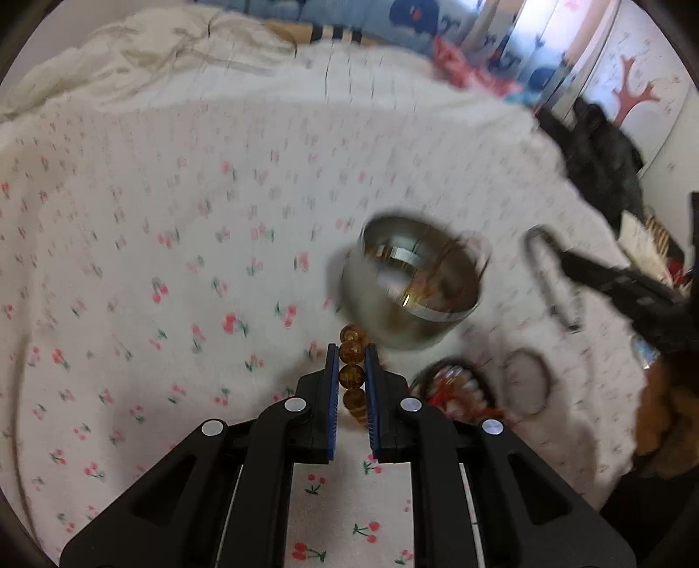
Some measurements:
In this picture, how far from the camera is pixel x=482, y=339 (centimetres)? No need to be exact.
22 centimetres
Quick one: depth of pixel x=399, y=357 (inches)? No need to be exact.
8 inches
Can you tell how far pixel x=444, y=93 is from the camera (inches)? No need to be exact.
22 inches
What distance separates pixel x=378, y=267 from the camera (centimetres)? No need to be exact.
23 centimetres
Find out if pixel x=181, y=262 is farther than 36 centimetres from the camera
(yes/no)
no
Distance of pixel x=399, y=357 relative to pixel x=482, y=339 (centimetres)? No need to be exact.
9 centimetres
